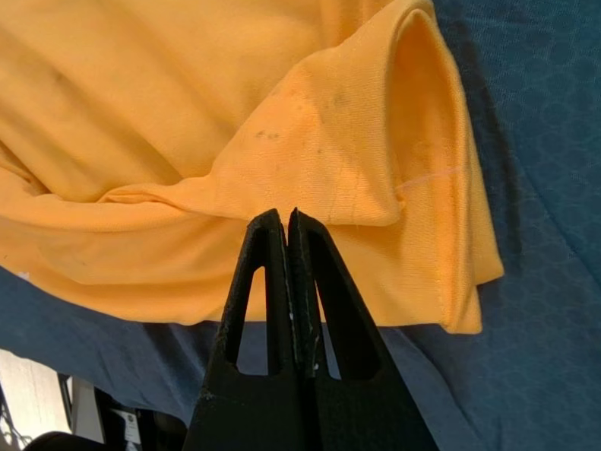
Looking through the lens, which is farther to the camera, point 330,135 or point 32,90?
point 32,90

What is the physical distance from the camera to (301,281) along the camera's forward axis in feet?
0.34

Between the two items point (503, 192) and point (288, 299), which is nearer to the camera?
point (288, 299)

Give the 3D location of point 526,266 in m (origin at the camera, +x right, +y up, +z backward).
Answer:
(0.076, -0.014, -0.175)

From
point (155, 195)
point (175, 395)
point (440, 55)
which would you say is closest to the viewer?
point (440, 55)

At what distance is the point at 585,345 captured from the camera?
0.577 feet

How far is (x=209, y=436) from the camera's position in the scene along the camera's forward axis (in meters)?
0.07

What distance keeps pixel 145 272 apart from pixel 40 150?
0.271 feet

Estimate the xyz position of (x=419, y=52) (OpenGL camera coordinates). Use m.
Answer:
(0.036, 0.053, -0.156)

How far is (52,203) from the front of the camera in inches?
8.88

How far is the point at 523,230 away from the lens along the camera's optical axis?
172 millimetres

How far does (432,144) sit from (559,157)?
0.04 m

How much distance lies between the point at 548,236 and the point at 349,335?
0.10 meters

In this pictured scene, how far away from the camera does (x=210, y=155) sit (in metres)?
0.20

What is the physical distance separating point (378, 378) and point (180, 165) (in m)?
0.14

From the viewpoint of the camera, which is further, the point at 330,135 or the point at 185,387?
the point at 185,387

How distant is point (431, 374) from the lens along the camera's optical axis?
7.89 inches

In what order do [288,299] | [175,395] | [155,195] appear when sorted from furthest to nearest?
1. [175,395]
2. [155,195]
3. [288,299]

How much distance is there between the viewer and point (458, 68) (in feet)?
0.56

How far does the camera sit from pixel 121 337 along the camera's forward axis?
10.96 inches

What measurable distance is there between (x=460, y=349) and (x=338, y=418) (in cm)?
13.1

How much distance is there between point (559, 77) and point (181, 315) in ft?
0.55

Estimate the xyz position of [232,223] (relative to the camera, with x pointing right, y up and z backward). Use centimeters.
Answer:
(-2.8, 0.1, -19.9)
